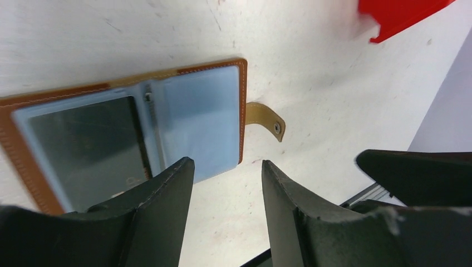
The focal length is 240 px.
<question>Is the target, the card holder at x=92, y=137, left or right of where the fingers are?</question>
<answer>left</answer>
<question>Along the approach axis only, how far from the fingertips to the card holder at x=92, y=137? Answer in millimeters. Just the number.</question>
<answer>8</answer>
